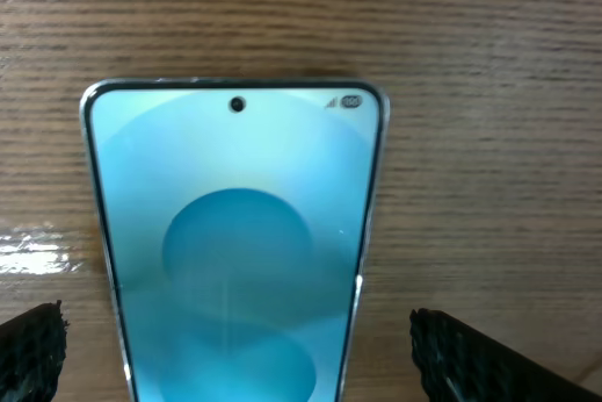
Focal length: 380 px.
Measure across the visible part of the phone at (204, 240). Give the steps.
Real span: about 7.2 cm
Edges: (103, 240), (367, 240)
Span in the image = 367 - 103 = 264 px
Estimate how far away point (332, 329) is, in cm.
11.8
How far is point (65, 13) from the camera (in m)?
0.08
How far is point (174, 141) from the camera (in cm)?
9.0
